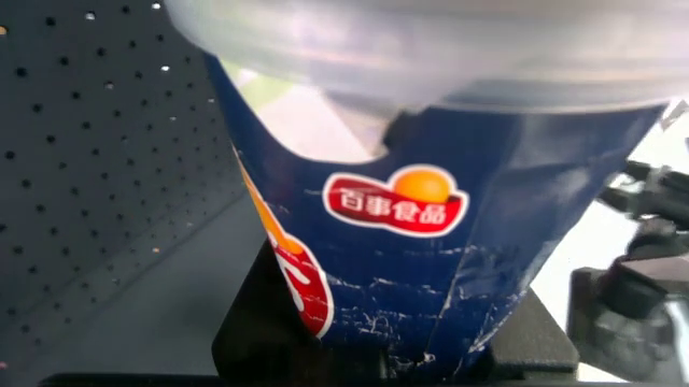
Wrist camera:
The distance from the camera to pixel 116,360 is 302 mm.
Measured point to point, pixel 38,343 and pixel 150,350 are 86 mm apart.
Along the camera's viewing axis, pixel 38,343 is 291 mm out.
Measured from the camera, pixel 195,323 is 339 mm away.
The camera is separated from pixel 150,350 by 312 mm.
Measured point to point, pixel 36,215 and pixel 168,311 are 146 mm apart.
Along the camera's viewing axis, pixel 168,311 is 343 mm out.
